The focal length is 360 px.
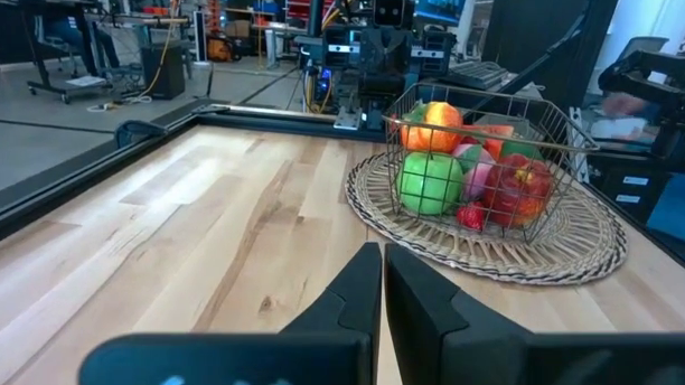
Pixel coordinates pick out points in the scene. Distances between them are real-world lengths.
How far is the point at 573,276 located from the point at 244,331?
0.883 ft

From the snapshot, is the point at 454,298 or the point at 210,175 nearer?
the point at 454,298

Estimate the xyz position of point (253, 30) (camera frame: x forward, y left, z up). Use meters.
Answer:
(3.870, 0.945, 1.722)

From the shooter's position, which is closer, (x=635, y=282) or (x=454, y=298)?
(x=454, y=298)

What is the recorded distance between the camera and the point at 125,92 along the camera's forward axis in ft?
9.57

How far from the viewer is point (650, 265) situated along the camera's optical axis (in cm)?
32.0

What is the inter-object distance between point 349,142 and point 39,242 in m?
0.35

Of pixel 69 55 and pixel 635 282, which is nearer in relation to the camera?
pixel 635 282

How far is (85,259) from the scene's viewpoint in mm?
285

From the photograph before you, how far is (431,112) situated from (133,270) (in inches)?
12.64

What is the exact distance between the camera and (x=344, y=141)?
1.665 feet

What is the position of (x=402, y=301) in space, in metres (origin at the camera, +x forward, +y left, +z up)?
(0.080, -0.013, -0.024)

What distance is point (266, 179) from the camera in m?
0.41

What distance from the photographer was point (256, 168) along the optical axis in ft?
1.40

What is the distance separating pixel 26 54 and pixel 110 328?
3.98 metres

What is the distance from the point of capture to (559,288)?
11.47 inches

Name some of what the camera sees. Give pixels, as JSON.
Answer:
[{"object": "full basket", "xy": [470, 93]}]

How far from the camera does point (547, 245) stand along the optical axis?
33.6 cm
